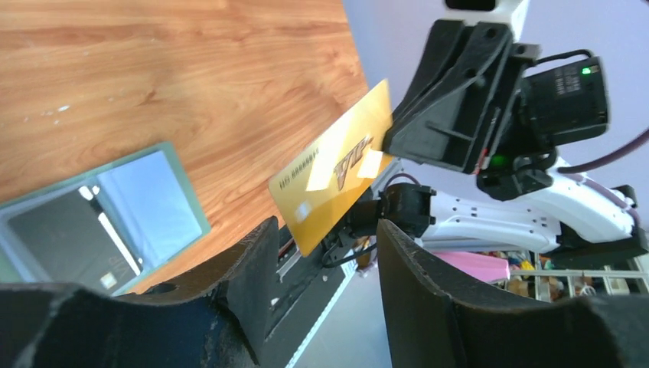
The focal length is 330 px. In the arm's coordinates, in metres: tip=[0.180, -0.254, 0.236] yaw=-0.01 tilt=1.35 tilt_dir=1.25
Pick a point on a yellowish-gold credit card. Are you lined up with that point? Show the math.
Yellowish-gold credit card: at (327, 176)
Going straight down, the gripper lands at: (307, 228)
Gap right in the picture ≈ 0.000 m
Gap up in the picture ≈ 0.024 m
Picture right, in the arm's axes = (cos(yaw), sin(yaw)) = (cos(-0.01), sin(-0.01)) = (1.000, -0.010)
Picture up, in the arm's axes = (-sin(yaw), cos(yaw)) = (0.010, 1.000)
Move = gap right · picture right + gap up · picture up = 0.000 · (1.000, -0.010) + 0.024 · (0.010, 1.000) = (0.000, 0.024) m
Target = tip + move = (0.180, -0.254) + (0.000, 0.024) = (0.180, -0.230) m
Length of the move = √(0.000² + 0.024²) = 0.024 m
Lined up (within 0.02 m)? 0.024 ≥ 0.02, so no
